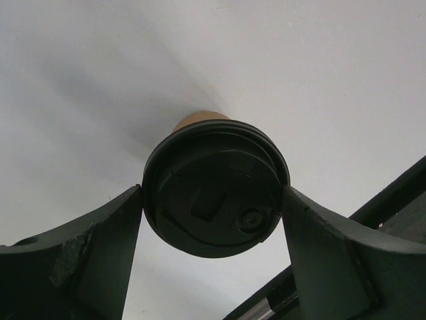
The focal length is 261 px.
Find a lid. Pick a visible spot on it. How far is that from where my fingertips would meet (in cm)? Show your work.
Where the fingertips would meet: at (212, 193), depth: about 14.9 cm
Lid: at (214, 183), depth: about 13.6 cm
Ahead = object depth - fingertip depth = 13.6 - 14.9 = -1.3 cm
Right of the fingertips: about 0.2 cm
Down from the fingertips: about -0.6 cm
Straight-line distance = sqrt(ahead^2 + right^2 + down^2) = sqrt((-1.3)^2 + 0.2^2 + (-0.6)^2) = 1.4 cm
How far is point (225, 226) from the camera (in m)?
0.15
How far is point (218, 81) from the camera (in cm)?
21.8
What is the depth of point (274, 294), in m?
0.34
